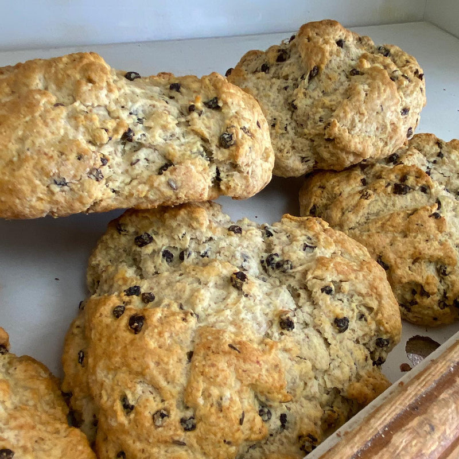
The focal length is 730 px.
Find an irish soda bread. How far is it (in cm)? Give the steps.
Pixel: (332, 97)
Endpoints: (229, 78), (423, 104)
Apparent size = √((423 − 229)² + (104 − 78)²) = 196 px
Real size ≈ 15.5 cm
Distance from the camera = focal length × real size ÷ apparent size = 730 × 15.5 ÷ 196 = 57.7 cm
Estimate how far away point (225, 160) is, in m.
0.47
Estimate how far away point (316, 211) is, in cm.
58.8
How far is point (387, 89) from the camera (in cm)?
56.0
